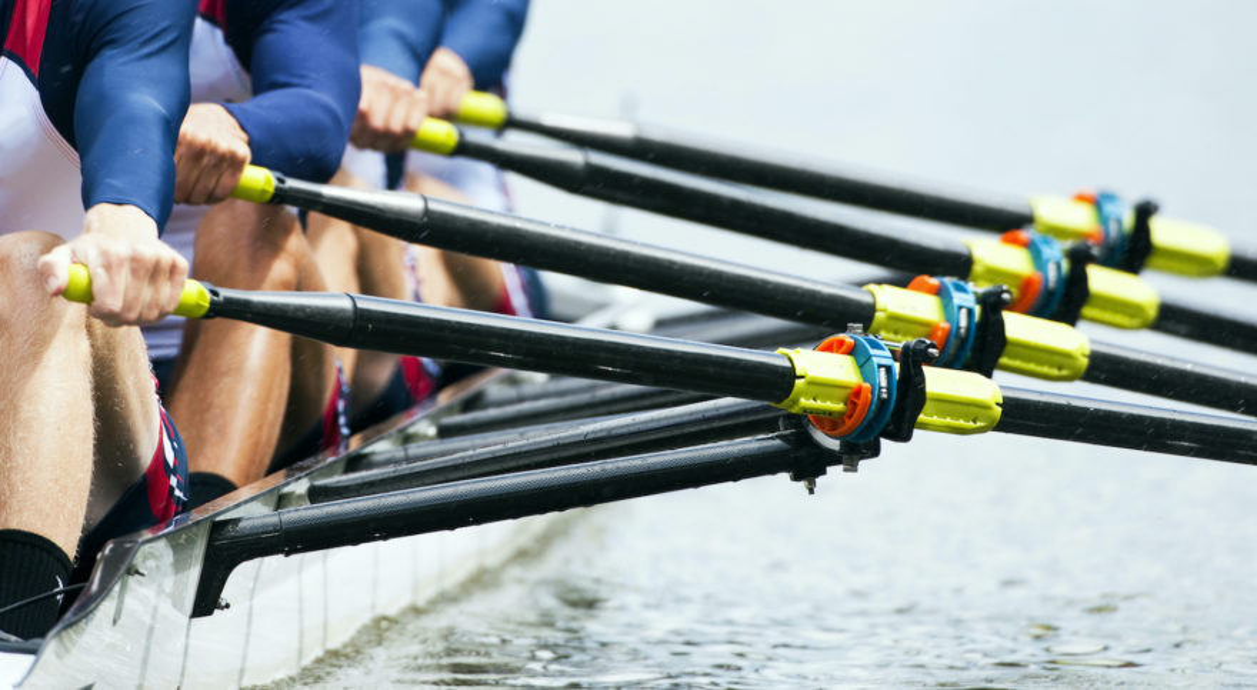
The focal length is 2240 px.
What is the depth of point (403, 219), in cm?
225.0
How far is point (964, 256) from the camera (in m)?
2.746
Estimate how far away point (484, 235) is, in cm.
228.4
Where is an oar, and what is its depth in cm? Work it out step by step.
Location: (600, 350)
Edge pixels: (72, 286), (1000, 400)
Span in the image = √((1000 − 72)² + (400 − 286)²) = 935 px
Real span ≈ 82.0 cm
Depth = focal length × real span / span in the image = 2240 × 82.0 / 935 = 196.4 cm
